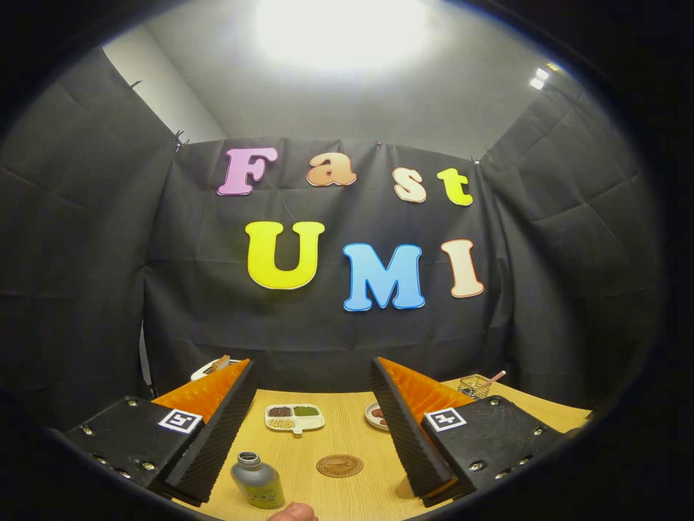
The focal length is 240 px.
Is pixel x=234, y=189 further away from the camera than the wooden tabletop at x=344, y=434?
yes
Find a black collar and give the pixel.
no black collar in view
